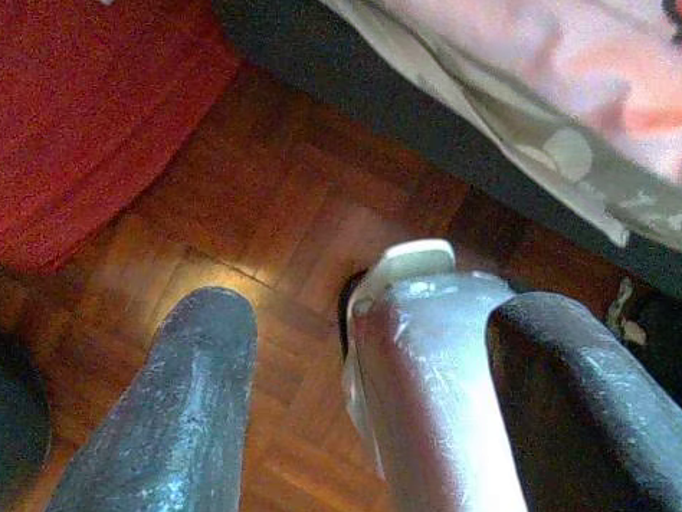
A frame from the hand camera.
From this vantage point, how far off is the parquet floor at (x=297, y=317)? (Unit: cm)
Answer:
62 centimeters.
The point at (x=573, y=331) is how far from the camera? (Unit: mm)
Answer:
81 millimeters.
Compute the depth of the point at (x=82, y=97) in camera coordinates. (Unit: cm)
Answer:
42 centimeters.
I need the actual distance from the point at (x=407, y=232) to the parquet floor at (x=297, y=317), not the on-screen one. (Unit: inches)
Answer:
6 inches.
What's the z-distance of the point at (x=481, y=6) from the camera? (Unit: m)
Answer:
0.23 meters.
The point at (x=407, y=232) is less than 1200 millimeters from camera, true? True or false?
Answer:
True.
